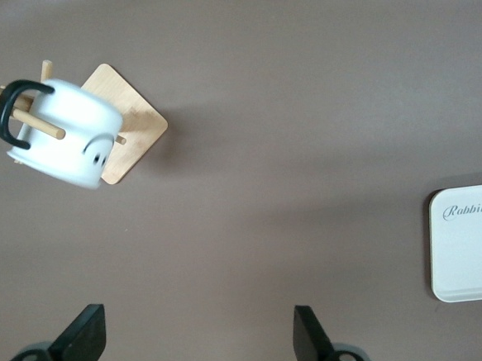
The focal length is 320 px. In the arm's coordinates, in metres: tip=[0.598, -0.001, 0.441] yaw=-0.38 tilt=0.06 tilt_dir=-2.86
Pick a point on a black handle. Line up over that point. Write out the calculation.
Black handle: at (17, 87)
Where the gripper would land: (225, 205)
Offset right in the image ≈ -0.173 m
Offset up in the image ≈ 0.153 m
Image right, in the arm's axes = (cos(yaw), sin(yaw)) = (cos(-0.38), sin(-0.38)) = (0.929, -0.371)
Image up, in the arm's axes = (-sin(yaw), cos(yaw)) = (0.371, 0.929)
Move = offset right × image right + offset up × image up = -0.173 × (0.929, -0.371) + 0.153 × (0.371, 0.929) = (-0.104, 0.206) m
Target = tip + move = (0.598, -0.001) + (-0.104, 0.206) = (0.494, 0.205) m
Distance to move = √((-0.104)² + 0.206²) = 0.231 m
Lined up to begin with (within 0.02 m)? 0.231 ≥ 0.02, so no
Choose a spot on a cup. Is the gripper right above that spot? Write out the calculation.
Cup: at (74, 159)
Where the gripper would land: (225, 205)
Offset right in the image ≈ -0.138 m
Offset up in the image ≈ 0.088 m
Image right, in the arm's axes = (cos(yaw), sin(yaw)) = (cos(-0.38), sin(-0.38)) = (0.929, -0.371)
Image up, in the arm's axes = (-sin(yaw), cos(yaw)) = (0.371, 0.929)
Move = offset right × image right + offset up × image up = -0.138 × (0.929, -0.371) + 0.088 × (0.371, 0.929) = (-0.096, 0.133) m
Target = tip + move = (0.598, -0.001) + (-0.096, 0.133) = (0.502, 0.132) m
Distance to move = √((-0.096)² + 0.133²) = 0.164 m
Lined up (within 0.02 m)? 0.164 ≥ 0.02, so no
